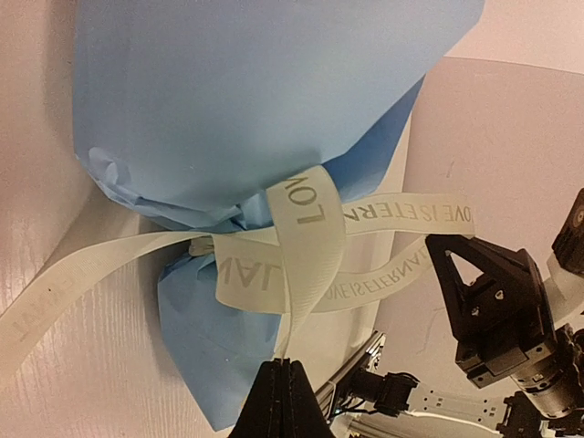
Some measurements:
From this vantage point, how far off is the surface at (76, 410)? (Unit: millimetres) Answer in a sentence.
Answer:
Measured from the camera, the surface at (76, 410) is 129 mm away.
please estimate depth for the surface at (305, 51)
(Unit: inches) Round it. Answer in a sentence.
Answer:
Along the camera's viewing axis, the surface at (305, 51) is 3 in out.
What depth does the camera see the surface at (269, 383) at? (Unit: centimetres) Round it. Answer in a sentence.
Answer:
In this image, the depth of the surface at (269, 383) is roughly 8 cm.
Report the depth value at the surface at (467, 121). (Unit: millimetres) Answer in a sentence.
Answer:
Relative to the camera, the surface at (467, 121) sits at a depth of 649 mm.
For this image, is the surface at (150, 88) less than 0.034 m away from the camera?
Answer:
No
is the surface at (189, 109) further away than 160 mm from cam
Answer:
No
